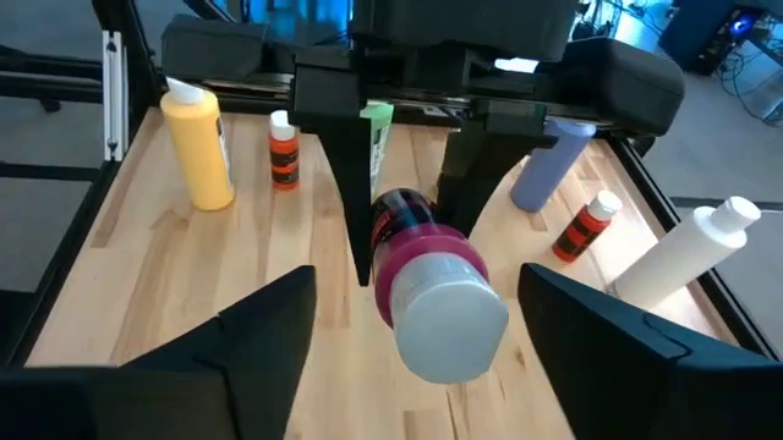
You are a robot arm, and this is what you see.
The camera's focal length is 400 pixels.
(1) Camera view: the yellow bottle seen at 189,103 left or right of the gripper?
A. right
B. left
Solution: B
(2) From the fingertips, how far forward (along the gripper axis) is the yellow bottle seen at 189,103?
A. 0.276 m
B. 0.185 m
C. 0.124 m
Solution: A
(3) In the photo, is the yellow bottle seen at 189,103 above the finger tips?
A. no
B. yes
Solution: B
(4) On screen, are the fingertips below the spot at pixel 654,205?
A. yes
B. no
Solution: A
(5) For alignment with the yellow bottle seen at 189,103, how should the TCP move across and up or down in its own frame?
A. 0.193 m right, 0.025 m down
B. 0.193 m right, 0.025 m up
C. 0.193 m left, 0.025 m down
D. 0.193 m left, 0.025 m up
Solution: D
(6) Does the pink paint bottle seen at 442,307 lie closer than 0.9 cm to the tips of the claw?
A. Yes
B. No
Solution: B
